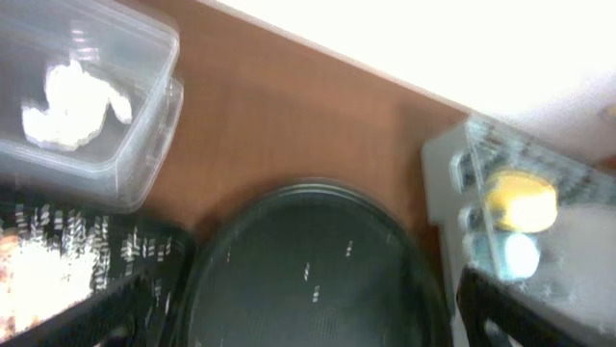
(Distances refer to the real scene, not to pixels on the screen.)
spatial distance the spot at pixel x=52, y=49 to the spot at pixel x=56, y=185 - 0.182 meters
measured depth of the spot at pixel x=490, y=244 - 0.429 meters
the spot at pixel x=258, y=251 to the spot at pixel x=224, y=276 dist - 0.050 meters
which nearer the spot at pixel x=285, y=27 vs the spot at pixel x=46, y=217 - the spot at pixel x=46, y=217
